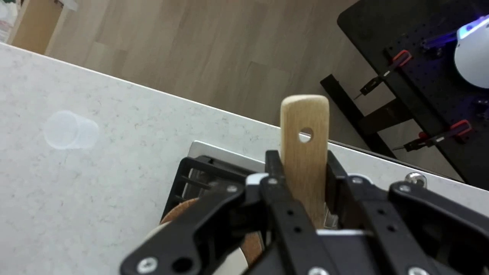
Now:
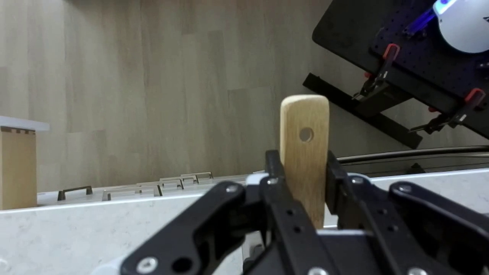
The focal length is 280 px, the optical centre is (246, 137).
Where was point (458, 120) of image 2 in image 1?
[435, 140]
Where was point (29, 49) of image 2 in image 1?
out of view
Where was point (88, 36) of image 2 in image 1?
out of view
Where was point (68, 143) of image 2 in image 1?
[91, 50]
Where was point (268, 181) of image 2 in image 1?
on the gripper
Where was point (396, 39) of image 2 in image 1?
[412, 48]
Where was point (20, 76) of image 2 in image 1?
out of view
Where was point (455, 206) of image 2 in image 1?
on the gripper
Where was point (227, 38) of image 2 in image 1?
[270, 14]
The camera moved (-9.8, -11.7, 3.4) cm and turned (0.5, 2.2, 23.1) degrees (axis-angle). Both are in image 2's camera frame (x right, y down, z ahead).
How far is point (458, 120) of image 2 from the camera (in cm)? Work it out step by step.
Same point in image 1: (435, 140)
Lens distortion: small
Without the rotation = (435, 140) rotated by (-0.5, -2.2, -23.1) degrees = (407, 72)
Disparity in x = 407 − 458 = -51 px
Pixels from centre = 407 − 246 = 161 px
Depth = (focal length × move right − pixels from centre × move ahead) ÷ disparity = (280 × (-9.8) − 161 × 3.4) ÷ (-51) = (-2744 − 547.4) ÷ (-51) = -3291.4 ÷ (-51) = 64.5 cm
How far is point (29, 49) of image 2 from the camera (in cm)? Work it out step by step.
Same point in image 1: out of view, so can't triangulate
Depth ≈ 161.0 cm
